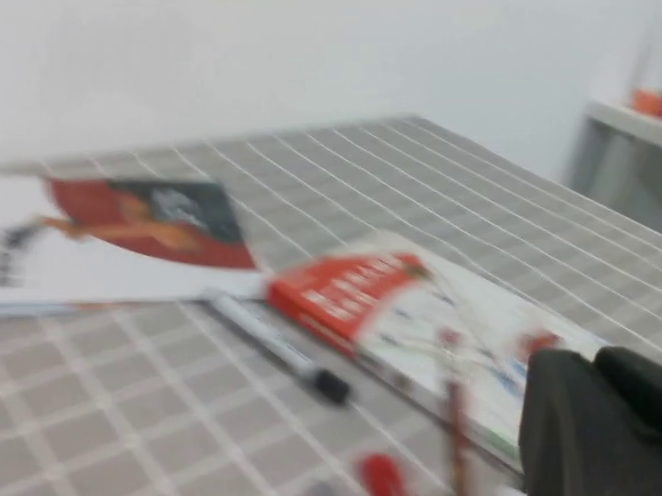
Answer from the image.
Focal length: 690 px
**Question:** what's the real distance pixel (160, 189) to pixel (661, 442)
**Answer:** The real-world distance between pixel (160, 189) and pixel (661, 442) is approximately 65.8 cm.

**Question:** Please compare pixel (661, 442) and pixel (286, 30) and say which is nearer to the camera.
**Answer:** Between pixel (661, 442) and pixel (286, 30), the one more in the foreground is pixel (661, 442).

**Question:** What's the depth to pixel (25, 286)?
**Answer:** In camera coordinates, pixel (25, 286) has a depth of 51.9 cm.

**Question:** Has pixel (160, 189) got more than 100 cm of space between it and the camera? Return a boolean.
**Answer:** False

